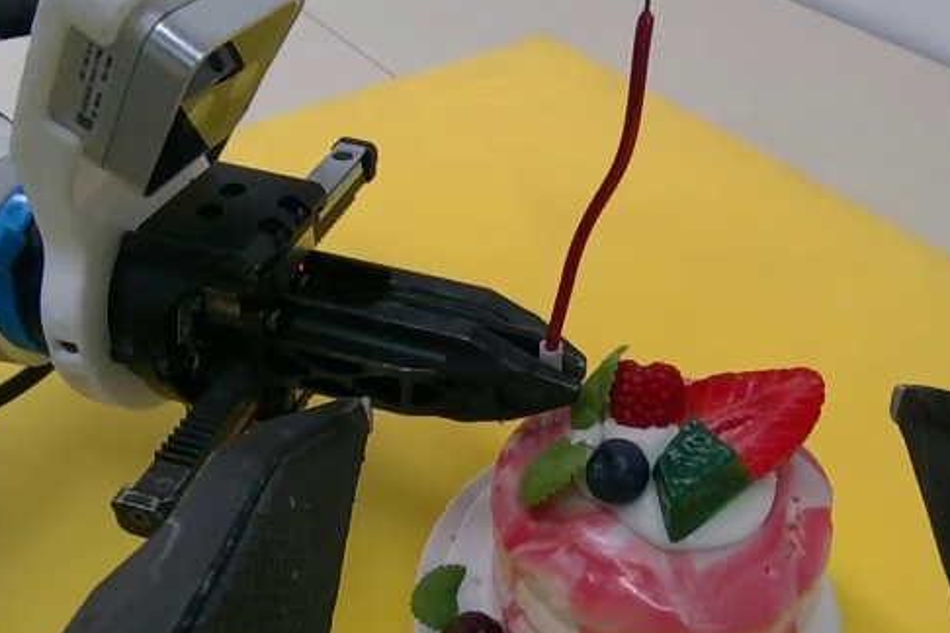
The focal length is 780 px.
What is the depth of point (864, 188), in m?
0.439
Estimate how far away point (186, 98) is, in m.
0.138
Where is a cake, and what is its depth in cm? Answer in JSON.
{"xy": [659, 604], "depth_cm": 16.0}
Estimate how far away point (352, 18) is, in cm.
56.9
